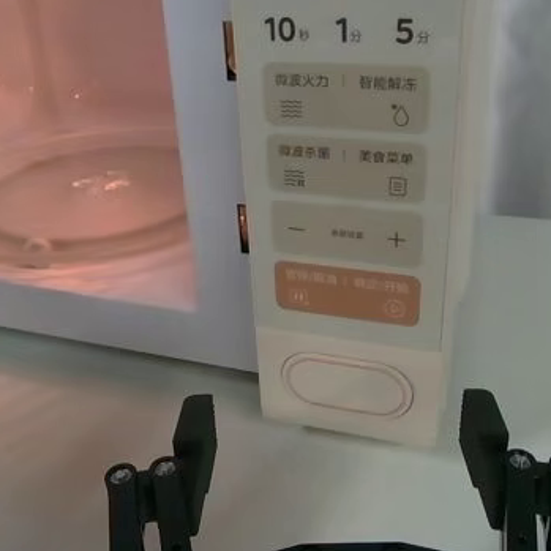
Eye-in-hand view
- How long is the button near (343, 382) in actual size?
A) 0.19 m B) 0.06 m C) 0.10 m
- B)
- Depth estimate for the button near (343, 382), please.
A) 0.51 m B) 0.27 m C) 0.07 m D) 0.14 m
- B)
